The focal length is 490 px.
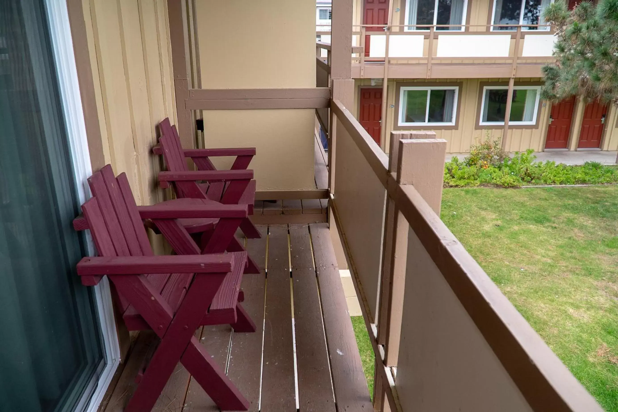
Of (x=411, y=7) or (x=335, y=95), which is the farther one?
(x=411, y=7)

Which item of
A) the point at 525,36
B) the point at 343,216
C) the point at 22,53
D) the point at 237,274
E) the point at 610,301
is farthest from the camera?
the point at 525,36

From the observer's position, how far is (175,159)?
320 centimetres

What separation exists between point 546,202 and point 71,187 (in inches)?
424

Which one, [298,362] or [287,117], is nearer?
[298,362]

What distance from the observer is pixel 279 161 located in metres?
4.20

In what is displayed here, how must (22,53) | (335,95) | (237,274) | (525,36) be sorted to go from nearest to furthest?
(22,53) → (237,274) → (335,95) → (525,36)

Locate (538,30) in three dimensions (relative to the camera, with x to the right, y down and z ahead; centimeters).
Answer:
(625, -478, 1327)

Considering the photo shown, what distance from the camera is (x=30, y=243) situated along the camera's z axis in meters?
1.56

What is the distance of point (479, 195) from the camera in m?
11.1

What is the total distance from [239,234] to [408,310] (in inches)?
98.0

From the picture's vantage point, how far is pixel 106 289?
2092 mm

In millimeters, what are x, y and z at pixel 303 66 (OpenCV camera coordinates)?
(-44, -1170, 4066)

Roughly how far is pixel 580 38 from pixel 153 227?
1125cm

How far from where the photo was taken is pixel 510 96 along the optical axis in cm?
1307

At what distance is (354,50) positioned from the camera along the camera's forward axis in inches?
419

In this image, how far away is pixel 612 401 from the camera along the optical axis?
525 centimetres

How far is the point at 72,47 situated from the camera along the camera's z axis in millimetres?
1824

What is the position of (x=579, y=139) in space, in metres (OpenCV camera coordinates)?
(8.35, -2.07, 15.02)

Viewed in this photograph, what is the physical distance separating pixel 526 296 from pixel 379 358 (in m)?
6.32

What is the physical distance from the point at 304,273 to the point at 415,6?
12182mm

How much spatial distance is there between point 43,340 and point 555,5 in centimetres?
1315

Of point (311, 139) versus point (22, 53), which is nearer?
point (22, 53)
